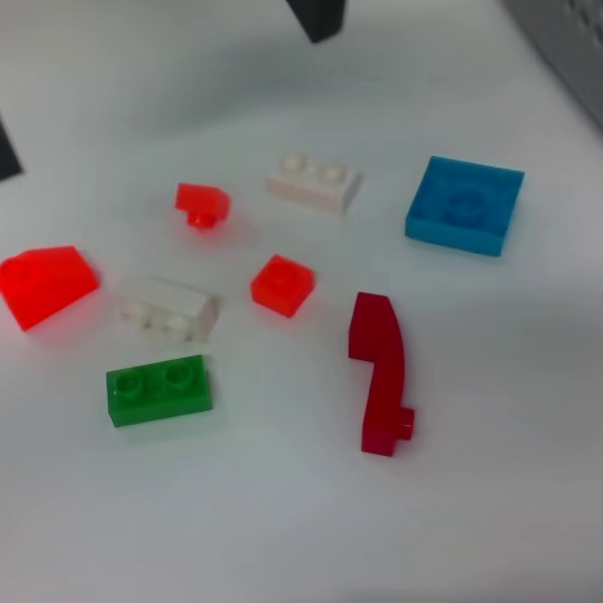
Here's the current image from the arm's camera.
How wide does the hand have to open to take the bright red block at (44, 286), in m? Probably around 0.031m.
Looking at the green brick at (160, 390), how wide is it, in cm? I'd estimate 1.8cm.
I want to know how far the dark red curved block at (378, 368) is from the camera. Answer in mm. The depth is 231mm.
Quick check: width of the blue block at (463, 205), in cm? 3.1cm wide.
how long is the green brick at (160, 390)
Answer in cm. Around 3.2cm long.
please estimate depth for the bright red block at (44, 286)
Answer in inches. It's about 10.5in away.
